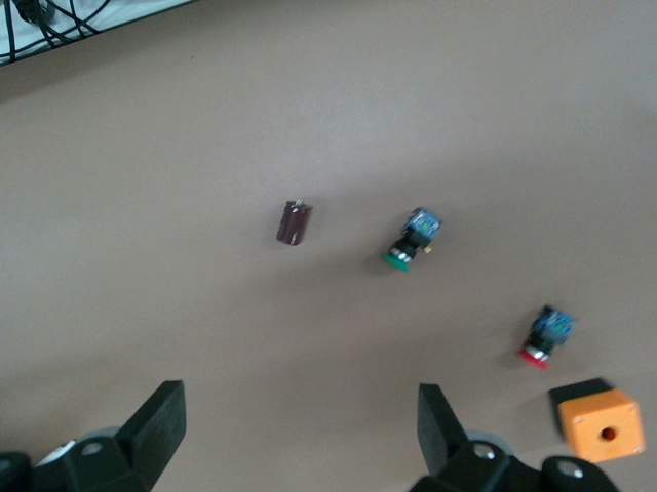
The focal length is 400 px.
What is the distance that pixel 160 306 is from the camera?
546 millimetres

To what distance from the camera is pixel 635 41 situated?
461mm

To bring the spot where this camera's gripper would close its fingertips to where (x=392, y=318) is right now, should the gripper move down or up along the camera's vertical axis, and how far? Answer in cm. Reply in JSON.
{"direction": "down", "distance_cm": 3.6}

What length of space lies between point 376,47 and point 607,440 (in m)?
0.567

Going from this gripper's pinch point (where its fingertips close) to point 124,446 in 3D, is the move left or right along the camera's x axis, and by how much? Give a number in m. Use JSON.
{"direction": "left", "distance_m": 0.048}

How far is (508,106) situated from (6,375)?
78.2 cm

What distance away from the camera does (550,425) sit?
561mm

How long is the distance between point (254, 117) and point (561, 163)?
0.386 metres

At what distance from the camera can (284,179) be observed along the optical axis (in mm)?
506

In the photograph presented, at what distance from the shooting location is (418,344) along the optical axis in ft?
1.784

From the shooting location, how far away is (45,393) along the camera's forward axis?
0.577 metres

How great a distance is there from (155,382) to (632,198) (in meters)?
0.688

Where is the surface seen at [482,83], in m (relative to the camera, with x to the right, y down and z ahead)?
(0.183, -0.198, 0.476)

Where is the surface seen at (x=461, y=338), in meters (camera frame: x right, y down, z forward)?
(0.178, 0.124, 0.540)

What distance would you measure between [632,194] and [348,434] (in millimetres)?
497

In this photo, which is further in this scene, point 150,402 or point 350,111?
point 350,111

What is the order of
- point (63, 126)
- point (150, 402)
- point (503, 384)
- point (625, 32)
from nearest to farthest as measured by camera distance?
point (150, 402) < point (625, 32) < point (63, 126) < point (503, 384)

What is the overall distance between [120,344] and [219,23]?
44.8cm

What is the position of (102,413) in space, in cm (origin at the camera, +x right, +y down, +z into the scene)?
(-33.8, 24.6, 58.1)

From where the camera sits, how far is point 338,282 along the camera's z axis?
1.740 ft

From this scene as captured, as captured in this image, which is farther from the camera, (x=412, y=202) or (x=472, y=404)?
(x=472, y=404)

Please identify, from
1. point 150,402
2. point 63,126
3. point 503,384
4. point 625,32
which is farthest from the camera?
point 503,384

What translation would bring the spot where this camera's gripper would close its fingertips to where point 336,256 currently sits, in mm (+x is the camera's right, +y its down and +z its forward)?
(17, -48, 360)

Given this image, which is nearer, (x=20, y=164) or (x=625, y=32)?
(x=625, y=32)

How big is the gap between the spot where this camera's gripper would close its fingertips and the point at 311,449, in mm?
481

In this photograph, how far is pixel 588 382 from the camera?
1.783 feet

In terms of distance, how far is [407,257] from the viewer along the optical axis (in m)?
0.494
